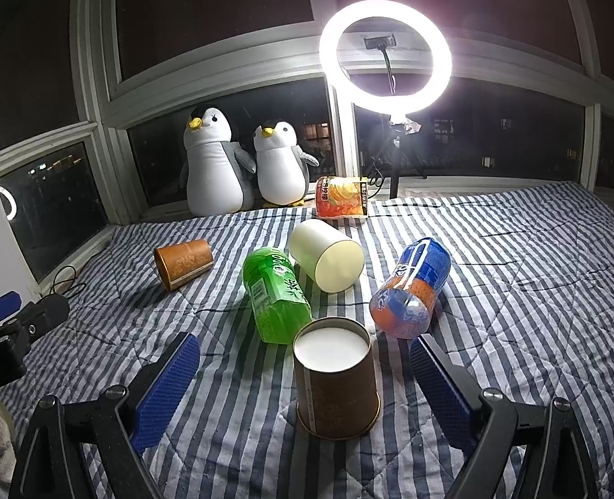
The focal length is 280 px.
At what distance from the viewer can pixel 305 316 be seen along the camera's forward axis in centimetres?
28.5

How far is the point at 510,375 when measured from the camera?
0.20m

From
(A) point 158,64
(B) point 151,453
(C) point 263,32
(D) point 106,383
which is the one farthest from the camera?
(A) point 158,64

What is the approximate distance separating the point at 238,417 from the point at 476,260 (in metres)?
0.39

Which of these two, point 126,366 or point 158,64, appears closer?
point 126,366

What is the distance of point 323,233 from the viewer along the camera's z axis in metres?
0.36

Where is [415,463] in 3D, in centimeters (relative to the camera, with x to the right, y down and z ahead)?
(8.6, 16.7, 15.7)

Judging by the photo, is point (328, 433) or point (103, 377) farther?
point (103, 377)

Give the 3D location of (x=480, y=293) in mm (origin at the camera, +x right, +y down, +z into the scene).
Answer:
(230, 56, 310)

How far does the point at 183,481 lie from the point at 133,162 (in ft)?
3.02

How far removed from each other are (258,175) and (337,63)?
1.092 feet

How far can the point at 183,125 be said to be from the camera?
0.71 meters

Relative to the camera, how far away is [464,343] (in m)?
0.25

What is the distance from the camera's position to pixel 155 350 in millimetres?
301

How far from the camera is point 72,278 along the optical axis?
51.8cm

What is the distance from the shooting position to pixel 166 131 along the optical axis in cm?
72.1

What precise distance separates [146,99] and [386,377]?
86.2cm

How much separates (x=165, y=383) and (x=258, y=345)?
0.740 ft

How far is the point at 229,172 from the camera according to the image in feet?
2.10

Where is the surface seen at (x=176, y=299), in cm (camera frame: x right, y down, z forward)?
(-20.5, 7.7, 39.4)

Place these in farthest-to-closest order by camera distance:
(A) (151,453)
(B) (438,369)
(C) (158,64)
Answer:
(C) (158,64) > (A) (151,453) > (B) (438,369)

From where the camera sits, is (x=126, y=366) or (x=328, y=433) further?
(x=126, y=366)
